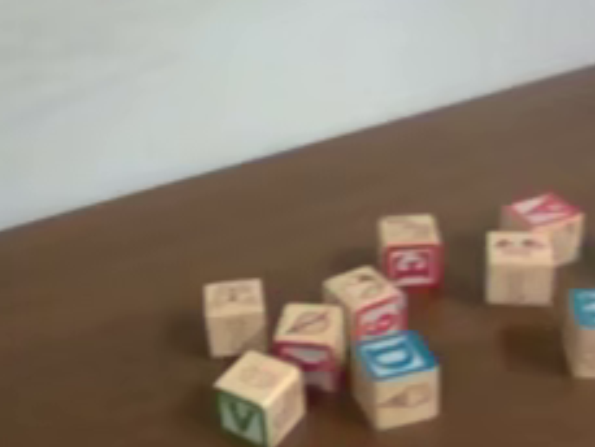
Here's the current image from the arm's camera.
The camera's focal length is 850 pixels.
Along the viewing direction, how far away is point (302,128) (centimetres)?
Roughly 67.2 cm.

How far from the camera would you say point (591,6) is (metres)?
It's 0.729 m away.

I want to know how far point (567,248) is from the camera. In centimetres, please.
It's roughly 51.2 cm from the lens.

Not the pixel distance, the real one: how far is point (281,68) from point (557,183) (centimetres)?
Best guess: 20.2 cm.

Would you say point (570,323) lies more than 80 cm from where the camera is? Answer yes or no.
no

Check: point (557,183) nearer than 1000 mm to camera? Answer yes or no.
yes

